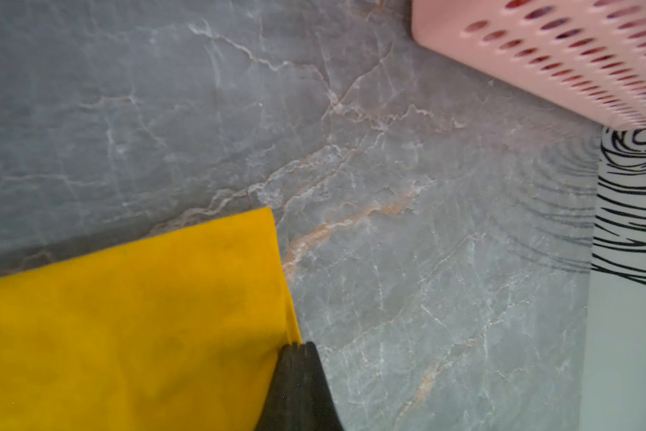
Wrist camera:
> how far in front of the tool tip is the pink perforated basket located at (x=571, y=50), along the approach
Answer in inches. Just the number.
3.1
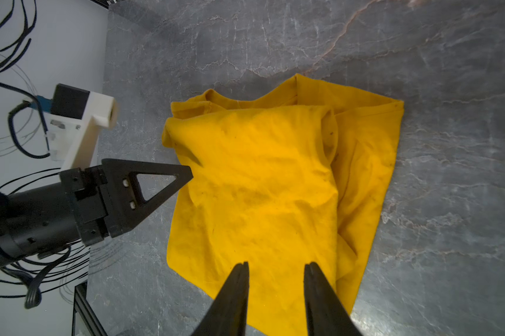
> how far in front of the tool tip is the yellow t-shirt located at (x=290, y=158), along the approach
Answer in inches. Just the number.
3.3
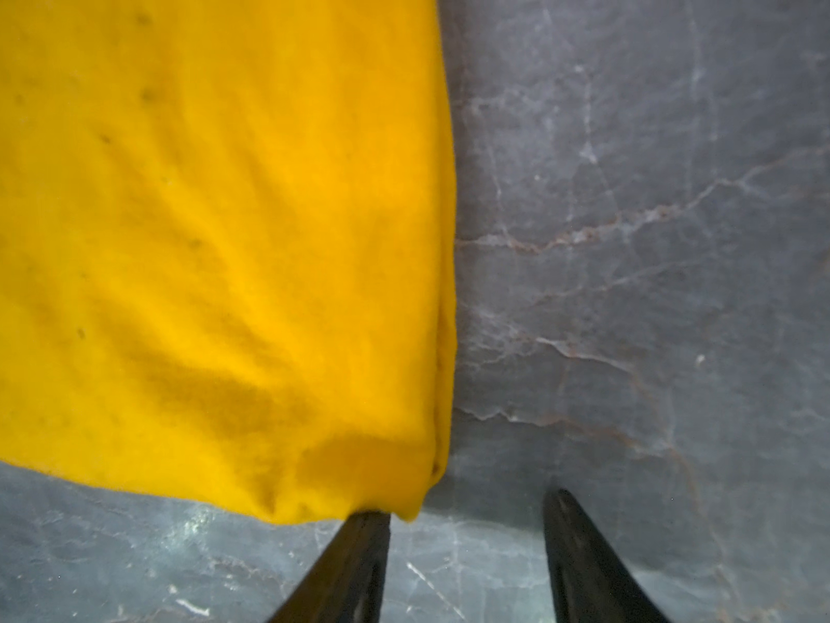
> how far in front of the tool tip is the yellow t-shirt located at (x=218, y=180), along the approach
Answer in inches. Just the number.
0.7
